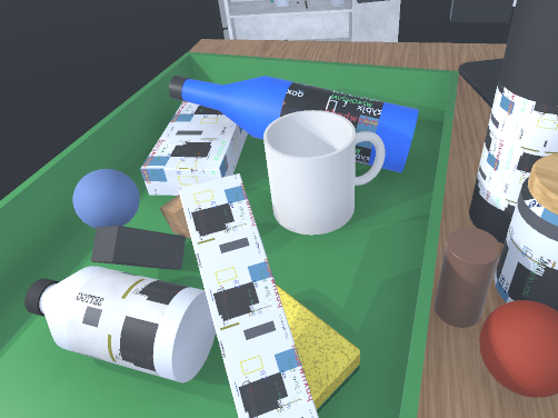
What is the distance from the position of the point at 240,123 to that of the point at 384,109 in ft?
0.559

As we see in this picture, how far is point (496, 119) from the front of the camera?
0.391 m

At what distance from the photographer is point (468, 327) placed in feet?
1.240

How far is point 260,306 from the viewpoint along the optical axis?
30.2 centimetres

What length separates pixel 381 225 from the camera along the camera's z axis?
47.7cm

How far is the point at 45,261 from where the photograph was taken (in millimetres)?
485

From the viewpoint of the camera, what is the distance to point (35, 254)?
487mm

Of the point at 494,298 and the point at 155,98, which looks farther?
the point at 155,98

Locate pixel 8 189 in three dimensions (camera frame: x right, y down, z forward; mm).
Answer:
(-1164, -86, 2041)

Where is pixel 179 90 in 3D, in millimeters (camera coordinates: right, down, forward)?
(-122, -146, 566)

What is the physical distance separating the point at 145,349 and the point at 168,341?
0.065 feet

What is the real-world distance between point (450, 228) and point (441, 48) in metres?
0.489

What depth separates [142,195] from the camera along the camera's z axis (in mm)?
556

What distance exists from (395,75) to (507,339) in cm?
40.1

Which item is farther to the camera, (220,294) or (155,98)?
(155,98)

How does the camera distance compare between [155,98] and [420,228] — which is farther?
[155,98]

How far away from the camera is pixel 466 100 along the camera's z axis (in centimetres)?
66.5

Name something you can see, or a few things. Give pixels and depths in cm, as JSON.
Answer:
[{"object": "bottle", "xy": [128, 320], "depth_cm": 33.7}, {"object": "box", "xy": [192, 150], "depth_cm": 54.7}, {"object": "ball", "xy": [530, 348], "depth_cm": 29.4}]
